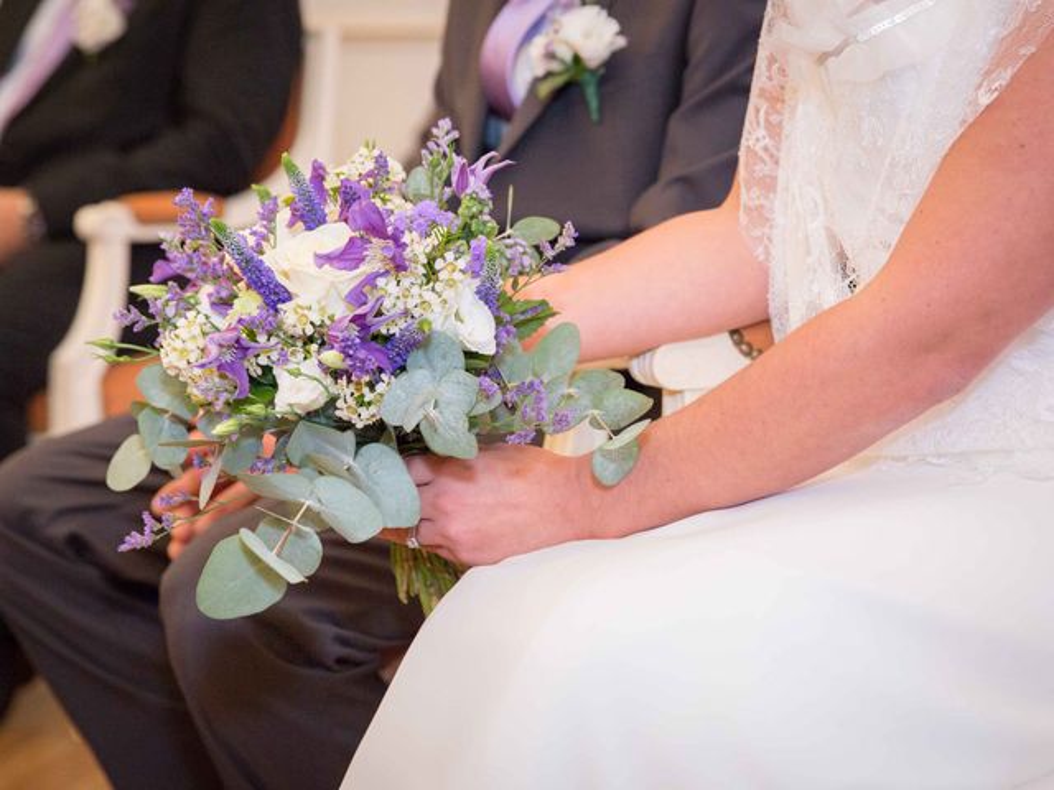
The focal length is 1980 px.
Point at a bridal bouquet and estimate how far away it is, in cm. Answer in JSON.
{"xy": [351, 364], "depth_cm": 112.0}
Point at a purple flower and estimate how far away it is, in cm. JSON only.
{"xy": [307, 195], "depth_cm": 115.9}
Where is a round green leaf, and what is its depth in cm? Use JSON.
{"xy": [236, 583], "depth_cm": 113.7}
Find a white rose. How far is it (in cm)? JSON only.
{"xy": [307, 269], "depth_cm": 111.6}
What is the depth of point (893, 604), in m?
1.08
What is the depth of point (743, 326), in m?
1.43
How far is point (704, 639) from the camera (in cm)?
107.5
